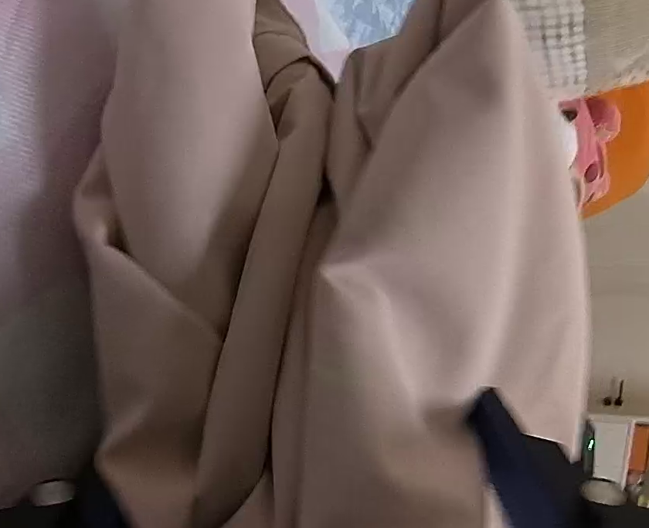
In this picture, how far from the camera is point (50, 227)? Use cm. 10.7cm.
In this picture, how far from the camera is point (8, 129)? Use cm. 9.4cm.
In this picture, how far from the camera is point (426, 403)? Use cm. 8.8cm.
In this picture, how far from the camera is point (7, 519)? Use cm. 6.2cm.
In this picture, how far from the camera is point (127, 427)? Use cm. 8.7cm.
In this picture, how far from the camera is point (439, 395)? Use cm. 9.0cm.
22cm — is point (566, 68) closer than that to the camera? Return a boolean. False
